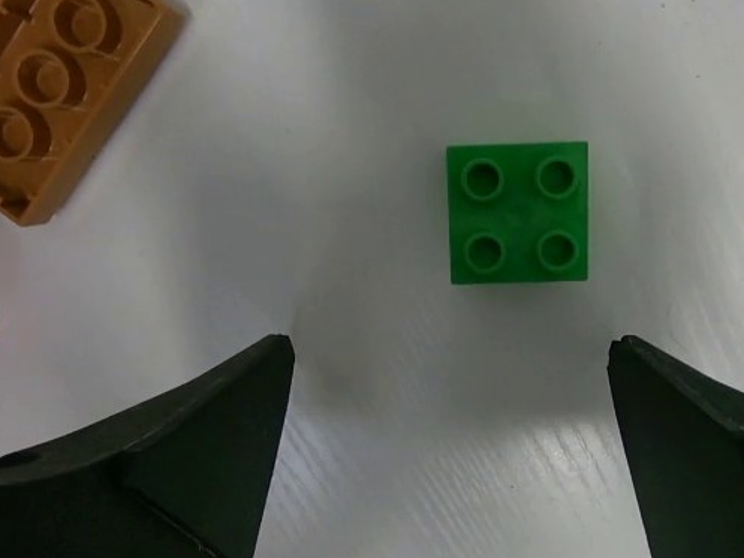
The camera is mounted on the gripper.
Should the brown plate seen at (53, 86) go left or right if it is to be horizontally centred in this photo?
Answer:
right
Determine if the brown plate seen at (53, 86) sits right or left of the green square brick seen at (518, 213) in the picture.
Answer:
left
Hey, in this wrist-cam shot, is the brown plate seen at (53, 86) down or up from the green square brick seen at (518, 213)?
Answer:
up
